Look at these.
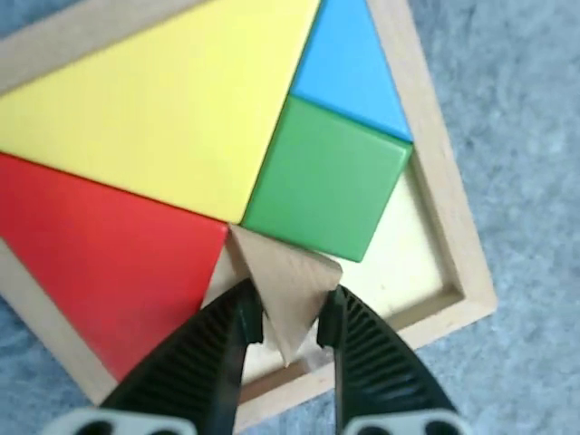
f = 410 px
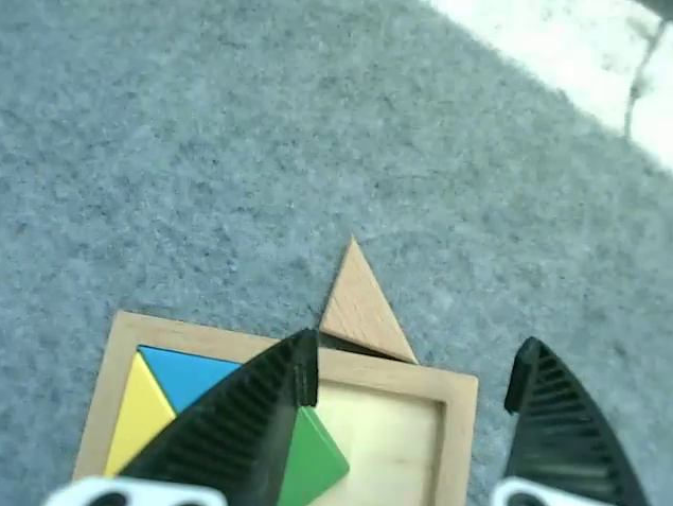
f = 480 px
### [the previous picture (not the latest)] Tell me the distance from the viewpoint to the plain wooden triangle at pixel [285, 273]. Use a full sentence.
The plain wooden triangle at pixel [285, 273] appears at a camera distance of 114 millimetres.

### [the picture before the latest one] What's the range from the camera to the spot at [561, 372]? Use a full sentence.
The image puts the spot at [561, 372] at a depth of 152 millimetres.

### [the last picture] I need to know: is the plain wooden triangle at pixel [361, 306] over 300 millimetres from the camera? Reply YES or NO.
NO

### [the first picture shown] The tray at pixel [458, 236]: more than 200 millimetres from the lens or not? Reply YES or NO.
NO

